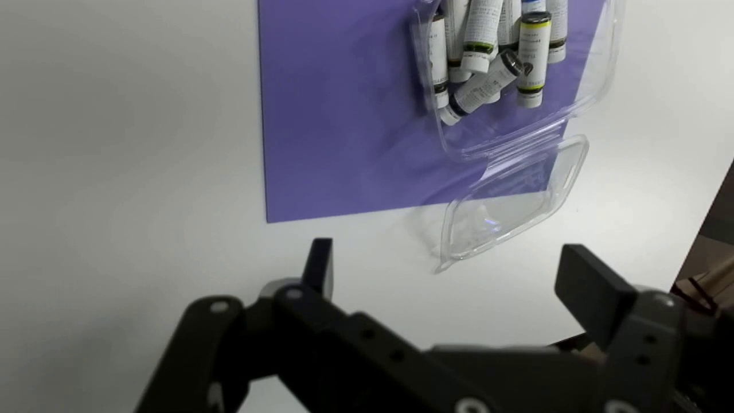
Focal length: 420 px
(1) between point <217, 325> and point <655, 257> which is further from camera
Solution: point <655, 257>
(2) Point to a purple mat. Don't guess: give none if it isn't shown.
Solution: <338, 115>
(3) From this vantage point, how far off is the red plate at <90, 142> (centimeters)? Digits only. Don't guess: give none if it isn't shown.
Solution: none
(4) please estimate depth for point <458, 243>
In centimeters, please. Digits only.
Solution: 49.7
